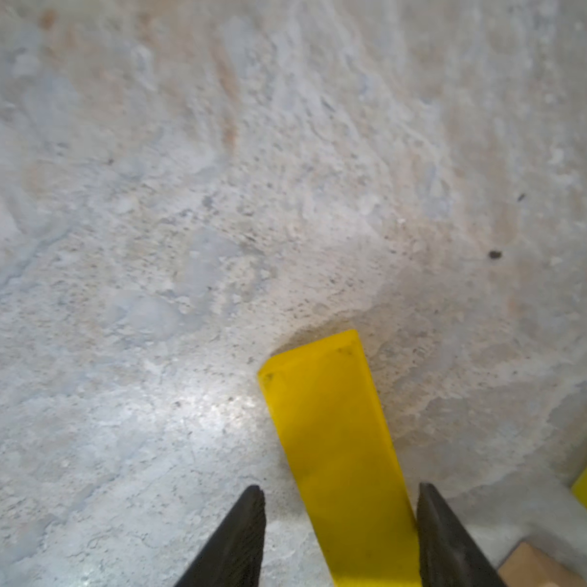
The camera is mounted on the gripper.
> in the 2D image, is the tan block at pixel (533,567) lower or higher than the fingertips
Lower.
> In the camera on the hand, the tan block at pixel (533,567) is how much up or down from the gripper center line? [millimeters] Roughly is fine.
27 down
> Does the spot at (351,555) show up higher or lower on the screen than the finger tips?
Lower.
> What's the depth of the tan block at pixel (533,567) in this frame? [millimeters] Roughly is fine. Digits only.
105
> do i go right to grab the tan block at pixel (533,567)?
Yes.
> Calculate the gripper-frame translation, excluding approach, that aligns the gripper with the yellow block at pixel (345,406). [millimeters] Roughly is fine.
2 right, 25 up
